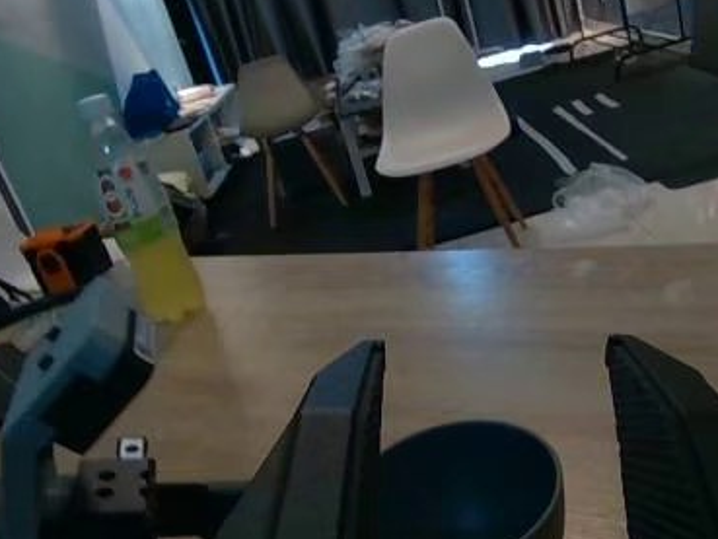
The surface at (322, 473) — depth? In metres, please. 0.08 metres.
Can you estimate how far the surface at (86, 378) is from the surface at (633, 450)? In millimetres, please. 213 millimetres.
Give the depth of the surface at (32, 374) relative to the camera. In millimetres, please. 283 millimetres.
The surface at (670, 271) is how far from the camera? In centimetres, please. 54 centimetres.
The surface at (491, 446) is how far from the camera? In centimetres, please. 34 centimetres.
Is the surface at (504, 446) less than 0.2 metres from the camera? No.
